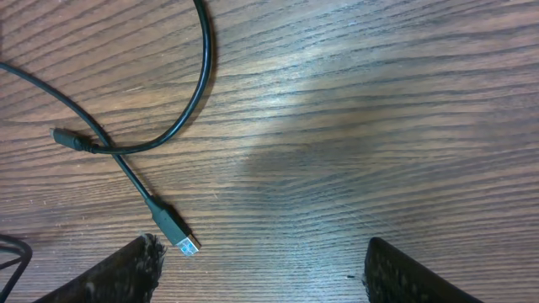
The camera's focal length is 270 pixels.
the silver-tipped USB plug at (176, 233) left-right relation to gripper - Left.
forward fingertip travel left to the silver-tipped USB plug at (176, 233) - 7.2 centimeters.
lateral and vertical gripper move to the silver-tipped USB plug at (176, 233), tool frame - Left: 6.1 centimeters, down: 5.6 centimeters.
